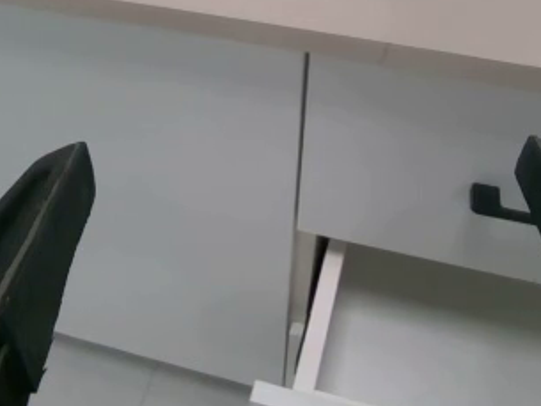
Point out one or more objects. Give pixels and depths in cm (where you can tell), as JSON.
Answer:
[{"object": "partly opened drawer", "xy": [446, 357], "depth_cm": 63.0}, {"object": "white cabinet fronts", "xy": [55, 142]}]

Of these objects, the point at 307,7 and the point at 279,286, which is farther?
the point at 279,286

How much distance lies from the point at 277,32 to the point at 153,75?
0.11m

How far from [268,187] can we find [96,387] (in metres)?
0.56

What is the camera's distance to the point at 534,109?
339 millimetres

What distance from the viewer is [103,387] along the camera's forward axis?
868 mm

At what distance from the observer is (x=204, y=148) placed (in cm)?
44.2

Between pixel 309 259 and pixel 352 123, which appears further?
pixel 309 259

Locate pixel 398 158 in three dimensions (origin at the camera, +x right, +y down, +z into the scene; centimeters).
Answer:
(8.8, -3.1, 40.1)

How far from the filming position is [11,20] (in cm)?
37.9

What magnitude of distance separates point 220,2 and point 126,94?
0.12m

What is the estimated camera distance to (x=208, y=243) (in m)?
0.56

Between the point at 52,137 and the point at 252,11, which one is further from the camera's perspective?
the point at 52,137

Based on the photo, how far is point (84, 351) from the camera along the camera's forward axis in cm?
89.6

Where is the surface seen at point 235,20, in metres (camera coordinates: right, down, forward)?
(-0.021, -0.104, 0.324)

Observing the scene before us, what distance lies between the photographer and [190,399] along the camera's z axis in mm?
859

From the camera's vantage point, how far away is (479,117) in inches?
13.96

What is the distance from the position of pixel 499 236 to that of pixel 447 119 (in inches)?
5.41
